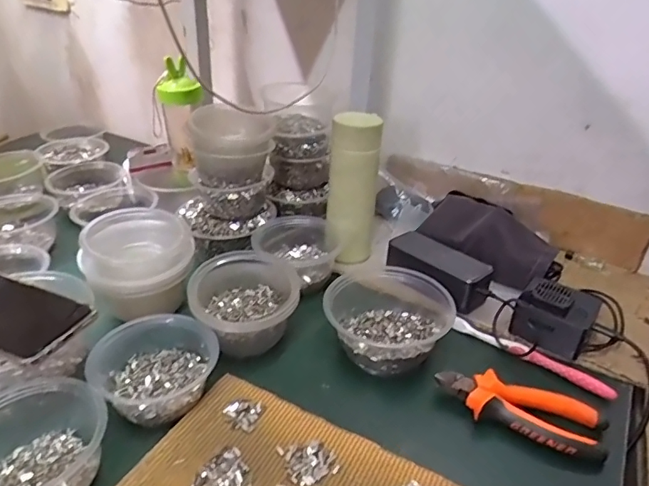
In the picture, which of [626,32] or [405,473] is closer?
[405,473]

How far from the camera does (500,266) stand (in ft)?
2.022

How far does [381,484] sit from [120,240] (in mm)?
391

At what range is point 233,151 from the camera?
630mm

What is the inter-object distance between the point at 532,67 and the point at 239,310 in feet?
1.549

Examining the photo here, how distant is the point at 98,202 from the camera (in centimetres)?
77.7

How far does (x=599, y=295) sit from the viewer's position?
1.921 feet

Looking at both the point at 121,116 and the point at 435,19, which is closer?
the point at 435,19

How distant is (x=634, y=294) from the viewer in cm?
63.9

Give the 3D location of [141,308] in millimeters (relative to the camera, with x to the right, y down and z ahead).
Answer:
(-214, 77, 576)

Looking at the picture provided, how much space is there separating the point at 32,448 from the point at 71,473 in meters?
0.050

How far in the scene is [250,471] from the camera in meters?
0.409

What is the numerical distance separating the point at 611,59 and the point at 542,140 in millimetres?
153

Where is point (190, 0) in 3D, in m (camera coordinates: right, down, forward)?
(-0.216, -0.391, 0.794)

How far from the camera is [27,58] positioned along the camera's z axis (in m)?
1.271

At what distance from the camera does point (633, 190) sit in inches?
25.92

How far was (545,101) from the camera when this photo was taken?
64.7cm

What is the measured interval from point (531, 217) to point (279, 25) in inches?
20.42

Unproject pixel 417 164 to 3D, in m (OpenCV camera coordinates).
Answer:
(0.149, -0.126, 0.791)

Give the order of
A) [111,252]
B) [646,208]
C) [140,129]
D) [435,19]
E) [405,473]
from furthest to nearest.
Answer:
[140,129], [435,19], [646,208], [111,252], [405,473]

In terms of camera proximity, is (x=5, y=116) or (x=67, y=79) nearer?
(x=67, y=79)

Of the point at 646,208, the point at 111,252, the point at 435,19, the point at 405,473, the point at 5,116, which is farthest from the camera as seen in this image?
the point at 5,116

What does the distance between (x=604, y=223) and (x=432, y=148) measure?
30.5cm
